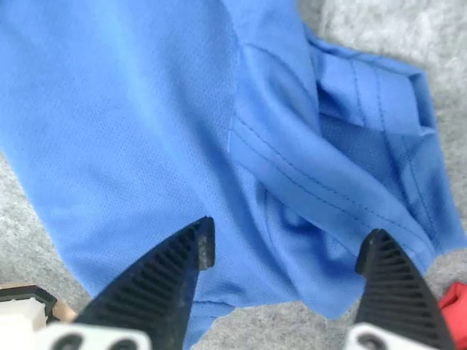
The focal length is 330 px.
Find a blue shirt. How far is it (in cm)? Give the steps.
Pixel: (147, 131)
Opposite edges: (16, 175), (446, 175)
Apparent size = 446 - 16 = 430 px
Actual size ≈ 20.3 cm
Distance = focal length × actual size / apparent size = 330 × 20.3 / 430 = 15.6 cm
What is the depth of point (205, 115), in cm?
13.9
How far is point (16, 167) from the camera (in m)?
0.164
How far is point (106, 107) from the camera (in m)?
0.145
